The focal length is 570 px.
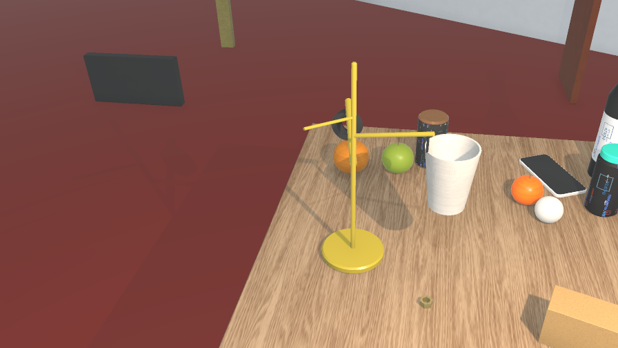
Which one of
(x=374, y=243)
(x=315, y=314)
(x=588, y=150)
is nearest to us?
(x=315, y=314)

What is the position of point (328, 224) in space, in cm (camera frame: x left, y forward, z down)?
(-3.9, 113.0, 10.1)

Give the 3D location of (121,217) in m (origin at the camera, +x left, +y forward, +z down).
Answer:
(0.830, 2.498, 0.193)

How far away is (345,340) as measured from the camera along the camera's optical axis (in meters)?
0.888

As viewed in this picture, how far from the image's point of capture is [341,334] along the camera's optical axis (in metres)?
0.898

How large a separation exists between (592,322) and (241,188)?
6.537 ft

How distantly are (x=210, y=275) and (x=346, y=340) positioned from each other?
136.1cm

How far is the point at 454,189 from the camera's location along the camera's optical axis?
87.1 cm

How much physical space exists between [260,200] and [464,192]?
175.0cm

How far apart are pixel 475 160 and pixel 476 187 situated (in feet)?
1.280

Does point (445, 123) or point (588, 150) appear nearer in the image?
point (445, 123)

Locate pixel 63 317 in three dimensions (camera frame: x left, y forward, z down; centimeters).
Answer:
(87.6, 202.1, 51.1)

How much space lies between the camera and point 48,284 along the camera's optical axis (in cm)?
216.5

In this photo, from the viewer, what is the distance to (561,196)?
3.847 ft

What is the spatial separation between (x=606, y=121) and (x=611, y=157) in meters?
0.144

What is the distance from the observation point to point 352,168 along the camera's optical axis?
950mm

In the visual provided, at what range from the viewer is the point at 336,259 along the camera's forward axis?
102.4 cm

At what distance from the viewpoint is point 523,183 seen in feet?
3.717

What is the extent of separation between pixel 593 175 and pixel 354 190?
49.1 centimetres

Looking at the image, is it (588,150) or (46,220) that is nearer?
(588,150)

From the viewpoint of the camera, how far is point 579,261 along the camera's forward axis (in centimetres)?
101.6

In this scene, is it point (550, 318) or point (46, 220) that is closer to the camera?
point (550, 318)

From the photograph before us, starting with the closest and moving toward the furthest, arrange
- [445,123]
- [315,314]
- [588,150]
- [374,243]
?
[315,314] → [374,243] → [445,123] → [588,150]
